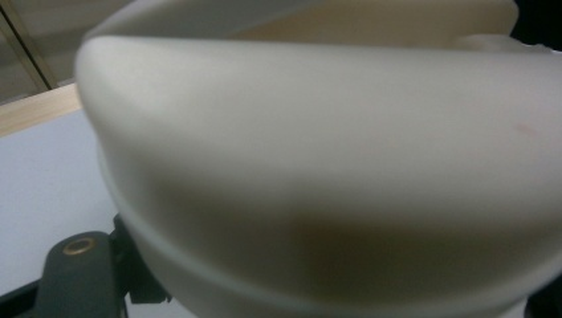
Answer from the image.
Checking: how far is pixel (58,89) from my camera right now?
About 29 centimetres.

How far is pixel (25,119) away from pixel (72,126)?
Estimated: 9 centimetres.

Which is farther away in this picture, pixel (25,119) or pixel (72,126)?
Pixel (25,119), by depth.

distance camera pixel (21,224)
Around 15 centimetres.

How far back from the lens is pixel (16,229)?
The camera is 15 centimetres from pixel (16,229).

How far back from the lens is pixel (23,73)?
Pixel (23,73) sits about 103 centimetres away.

